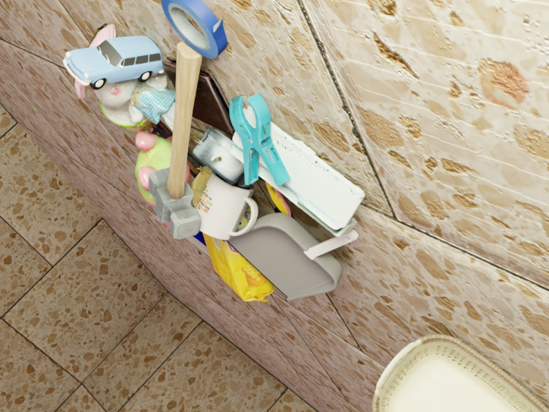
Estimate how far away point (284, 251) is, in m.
1.08
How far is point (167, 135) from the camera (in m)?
1.33
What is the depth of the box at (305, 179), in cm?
93.4
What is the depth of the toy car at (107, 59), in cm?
98.0
